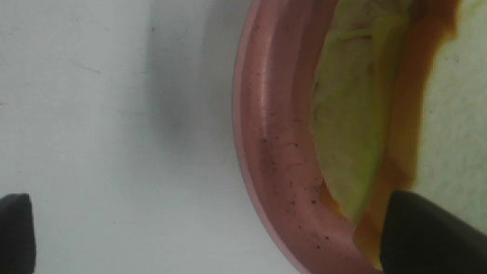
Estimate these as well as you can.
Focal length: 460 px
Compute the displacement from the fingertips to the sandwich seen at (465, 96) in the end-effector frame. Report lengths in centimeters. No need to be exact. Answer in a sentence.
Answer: Move 9 centimeters right, 2 centimeters up and 6 centimeters forward.
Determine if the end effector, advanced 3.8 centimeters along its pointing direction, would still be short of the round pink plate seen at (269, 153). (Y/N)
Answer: Y
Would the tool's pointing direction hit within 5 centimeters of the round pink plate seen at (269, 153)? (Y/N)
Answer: Y
